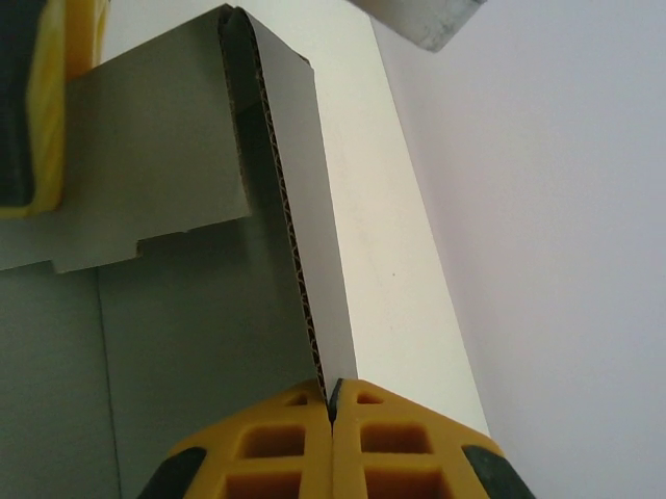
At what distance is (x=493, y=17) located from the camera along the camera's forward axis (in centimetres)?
39.1

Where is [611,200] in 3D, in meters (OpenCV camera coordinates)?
(0.266, -0.047, 0.387)

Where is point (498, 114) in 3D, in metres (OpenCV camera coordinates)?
(0.168, -0.137, 0.414)

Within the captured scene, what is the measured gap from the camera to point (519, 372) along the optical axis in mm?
494

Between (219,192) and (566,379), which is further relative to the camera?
(566,379)

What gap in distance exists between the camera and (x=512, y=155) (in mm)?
420

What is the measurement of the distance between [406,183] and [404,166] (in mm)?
17

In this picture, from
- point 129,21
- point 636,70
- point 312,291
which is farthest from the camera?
point 636,70

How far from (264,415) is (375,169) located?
292 mm

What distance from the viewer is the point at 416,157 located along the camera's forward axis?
46.5cm

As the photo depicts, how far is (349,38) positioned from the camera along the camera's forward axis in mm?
337

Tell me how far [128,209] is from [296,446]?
0.065 meters

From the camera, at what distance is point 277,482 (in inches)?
2.35

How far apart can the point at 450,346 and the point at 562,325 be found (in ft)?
0.430

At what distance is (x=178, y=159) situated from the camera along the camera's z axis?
8.8 cm

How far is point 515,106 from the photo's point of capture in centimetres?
40.4

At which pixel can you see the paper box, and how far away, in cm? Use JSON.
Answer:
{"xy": [156, 156], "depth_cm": 9.0}

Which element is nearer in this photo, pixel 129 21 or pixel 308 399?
pixel 308 399
